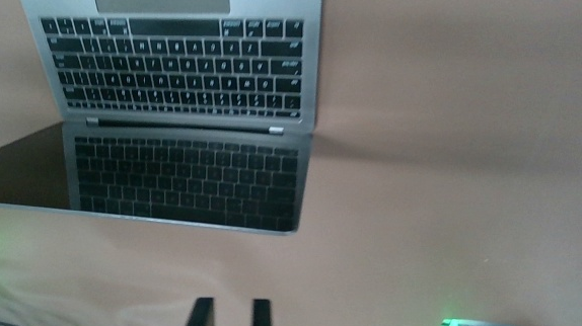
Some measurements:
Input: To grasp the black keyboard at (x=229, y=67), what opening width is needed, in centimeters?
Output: 9.9
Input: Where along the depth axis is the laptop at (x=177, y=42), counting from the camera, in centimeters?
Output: 39.4
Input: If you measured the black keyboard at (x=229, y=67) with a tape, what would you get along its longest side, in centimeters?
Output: 27.2
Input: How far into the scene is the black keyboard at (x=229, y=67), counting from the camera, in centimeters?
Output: 40.0
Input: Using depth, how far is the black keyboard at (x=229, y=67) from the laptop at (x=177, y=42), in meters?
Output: 0.057
